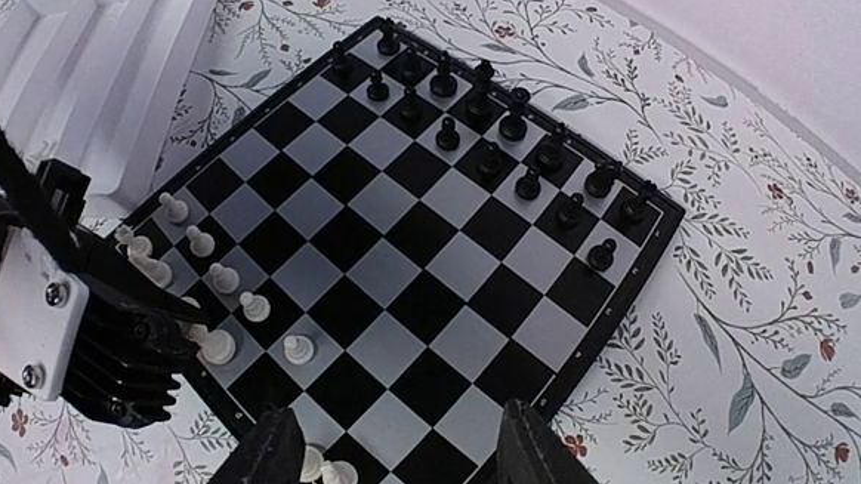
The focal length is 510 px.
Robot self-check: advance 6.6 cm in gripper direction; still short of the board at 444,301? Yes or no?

Yes

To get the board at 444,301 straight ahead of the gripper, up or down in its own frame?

Down

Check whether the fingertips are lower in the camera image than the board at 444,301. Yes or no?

Yes

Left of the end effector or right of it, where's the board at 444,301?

Right

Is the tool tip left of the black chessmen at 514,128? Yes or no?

Yes

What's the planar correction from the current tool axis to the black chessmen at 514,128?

Right 8.1 cm / down 2.4 cm

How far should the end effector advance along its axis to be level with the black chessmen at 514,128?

24.2 cm

